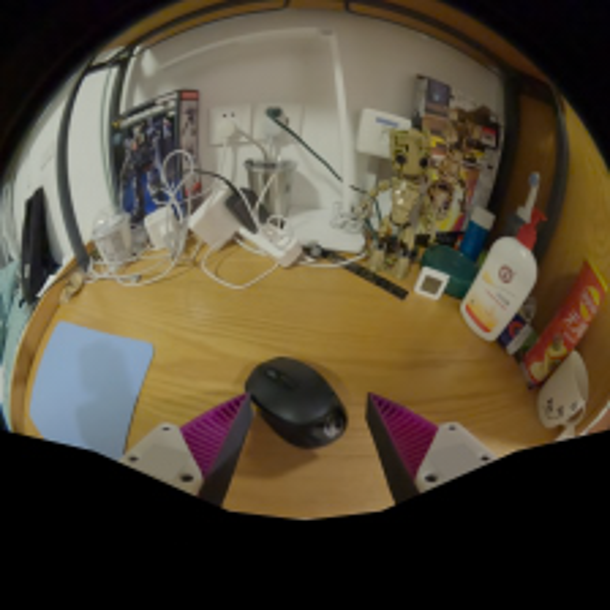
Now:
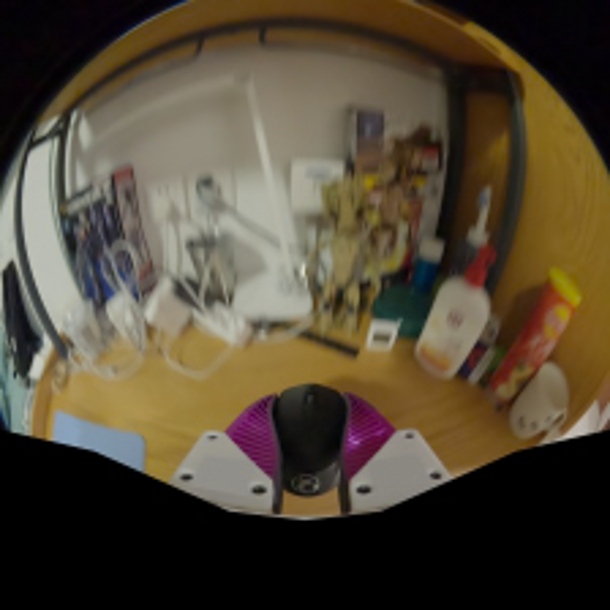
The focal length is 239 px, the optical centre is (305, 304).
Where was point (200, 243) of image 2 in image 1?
[260, 165]
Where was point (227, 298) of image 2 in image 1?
[279, 221]
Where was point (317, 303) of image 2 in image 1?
[369, 243]
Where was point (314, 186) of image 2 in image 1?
[383, 132]
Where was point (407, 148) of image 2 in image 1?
[469, 121]
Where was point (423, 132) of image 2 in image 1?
[484, 110]
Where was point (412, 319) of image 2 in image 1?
[459, 278]
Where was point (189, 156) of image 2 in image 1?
[260, 88]
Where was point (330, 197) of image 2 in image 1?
[399, 142]
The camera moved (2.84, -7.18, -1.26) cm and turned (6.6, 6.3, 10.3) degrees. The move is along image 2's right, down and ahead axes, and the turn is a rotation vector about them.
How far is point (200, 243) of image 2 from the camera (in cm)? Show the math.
Same point in image 1: (260, 165)
Lens distortion: too large to triangulate
Depth ≈ 38.1 cm
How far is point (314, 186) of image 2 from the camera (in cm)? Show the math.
Same point in image 1: (383, 132)
Lens distortion: too large to triangulate
Depth ≈ 36.7 cm
